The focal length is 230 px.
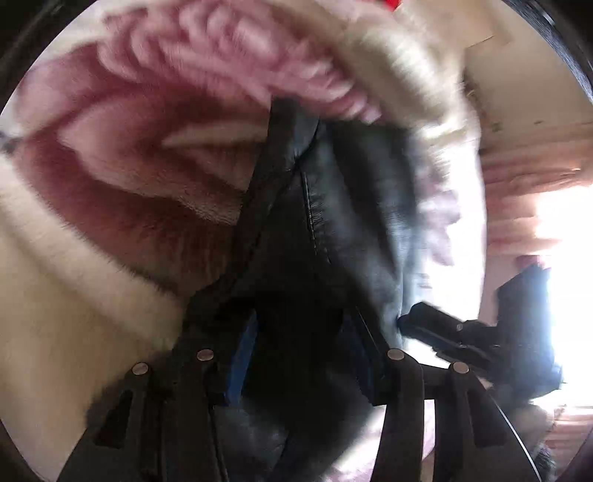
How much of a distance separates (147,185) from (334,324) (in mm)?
136

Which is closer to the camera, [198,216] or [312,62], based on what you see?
[198,216]

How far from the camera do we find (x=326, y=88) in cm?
19.4

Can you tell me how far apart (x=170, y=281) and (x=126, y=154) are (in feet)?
0.279

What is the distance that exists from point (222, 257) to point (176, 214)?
0.039 meters

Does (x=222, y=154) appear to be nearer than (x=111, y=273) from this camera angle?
No

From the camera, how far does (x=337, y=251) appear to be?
0.126 meters

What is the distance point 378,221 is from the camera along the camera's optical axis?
0.476 ft

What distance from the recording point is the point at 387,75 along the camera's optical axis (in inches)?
7.15

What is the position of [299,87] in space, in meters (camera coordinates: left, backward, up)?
(-0.003, -0.176, 0.153)

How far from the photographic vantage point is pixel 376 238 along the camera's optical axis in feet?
0.468

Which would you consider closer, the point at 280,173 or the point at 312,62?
the point at 280,173

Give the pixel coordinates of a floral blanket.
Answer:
(122, 178)

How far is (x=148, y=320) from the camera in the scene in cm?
10.6

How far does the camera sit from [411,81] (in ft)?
0.578

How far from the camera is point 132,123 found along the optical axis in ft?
0.335

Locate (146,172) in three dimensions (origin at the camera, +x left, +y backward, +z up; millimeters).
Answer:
(92, -111, 47)

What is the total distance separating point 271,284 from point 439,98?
0.920 feet

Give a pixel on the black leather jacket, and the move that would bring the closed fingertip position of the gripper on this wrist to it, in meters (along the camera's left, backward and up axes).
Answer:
[334,208], offset (-0.022, 0.001, 0.058)
